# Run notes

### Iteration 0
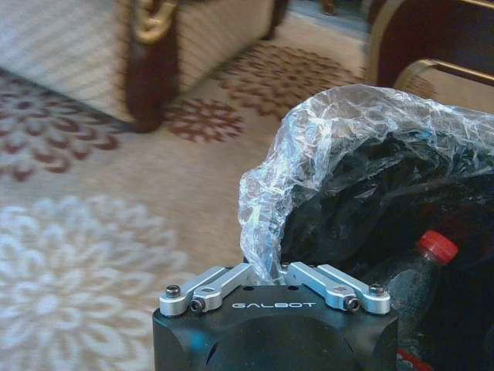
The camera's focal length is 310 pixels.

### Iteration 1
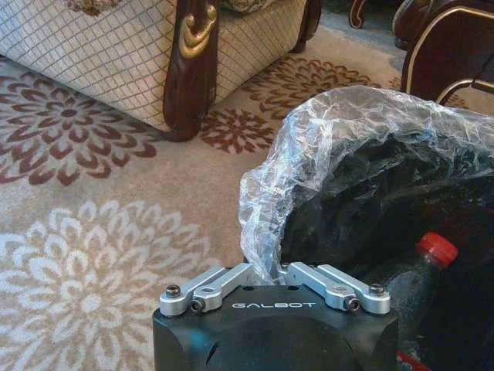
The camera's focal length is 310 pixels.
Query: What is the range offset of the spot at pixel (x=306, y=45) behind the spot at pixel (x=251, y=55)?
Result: 49.5cm, approximately.
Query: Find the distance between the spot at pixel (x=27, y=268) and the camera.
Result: Roughly 52.4cm from the viewpoint.
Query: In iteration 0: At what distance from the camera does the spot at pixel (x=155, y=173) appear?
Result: Around 69.5cm.
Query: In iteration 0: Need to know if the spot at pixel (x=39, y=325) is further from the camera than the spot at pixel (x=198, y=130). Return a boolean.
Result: false
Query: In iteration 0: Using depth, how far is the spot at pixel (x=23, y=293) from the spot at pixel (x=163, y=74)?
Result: Straight line: 51.8cm.
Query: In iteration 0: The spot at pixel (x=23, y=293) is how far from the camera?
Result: 47.6cm, roughly.
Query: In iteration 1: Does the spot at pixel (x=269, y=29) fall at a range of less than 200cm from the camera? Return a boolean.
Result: true
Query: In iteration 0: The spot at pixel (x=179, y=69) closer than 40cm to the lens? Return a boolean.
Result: false
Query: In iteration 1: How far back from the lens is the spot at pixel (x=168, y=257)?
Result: 57.4cm, roughly.
